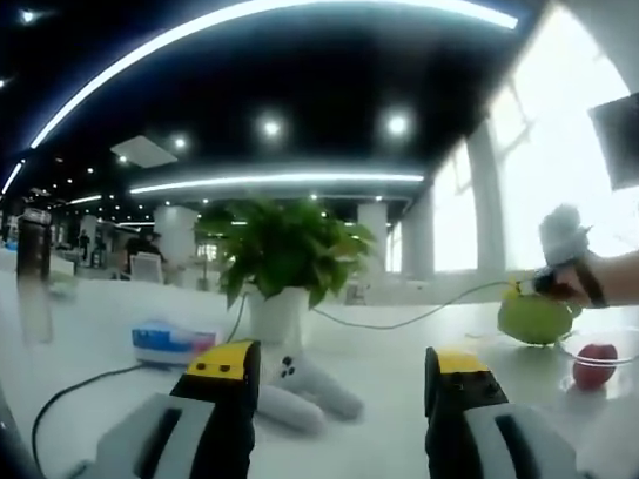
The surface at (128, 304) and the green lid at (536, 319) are 1.04 meters apart.
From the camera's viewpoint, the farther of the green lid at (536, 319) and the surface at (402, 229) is the surface at (402, 229).
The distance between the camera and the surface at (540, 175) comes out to 1.35 meters.
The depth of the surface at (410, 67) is 2.08 meters.
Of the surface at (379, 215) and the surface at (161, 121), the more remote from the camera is the surface at (379, 215).
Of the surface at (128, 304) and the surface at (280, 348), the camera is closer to the surface at (280, 348).
